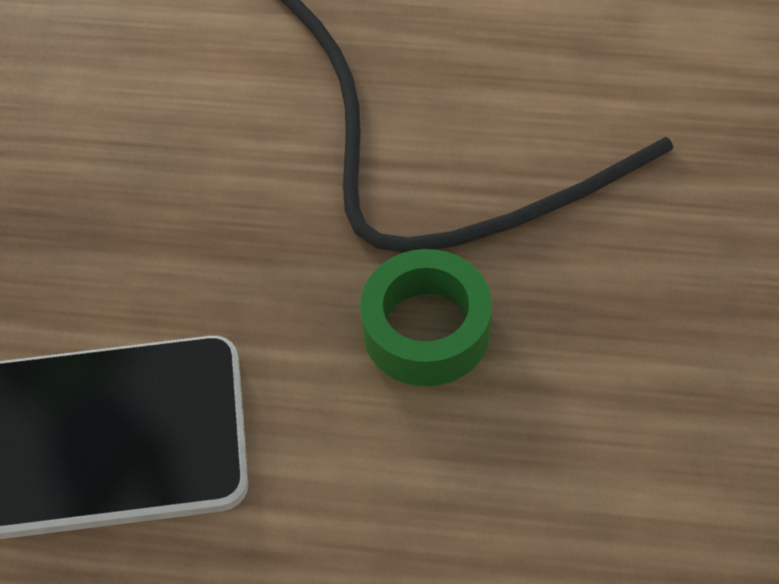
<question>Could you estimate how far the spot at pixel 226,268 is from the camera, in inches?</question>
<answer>22.4</answer>
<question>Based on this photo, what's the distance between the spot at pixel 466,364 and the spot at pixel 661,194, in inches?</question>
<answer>4.5</answer>
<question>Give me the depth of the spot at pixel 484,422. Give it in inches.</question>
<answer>20.9</answer>
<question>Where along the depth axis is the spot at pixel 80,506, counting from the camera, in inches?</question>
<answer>20.0</answer>
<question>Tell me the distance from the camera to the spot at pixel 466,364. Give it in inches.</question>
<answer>21.0</answer>
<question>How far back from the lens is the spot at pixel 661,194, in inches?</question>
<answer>22.9</answer>
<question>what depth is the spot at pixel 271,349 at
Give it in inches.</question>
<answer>21.6</answer>
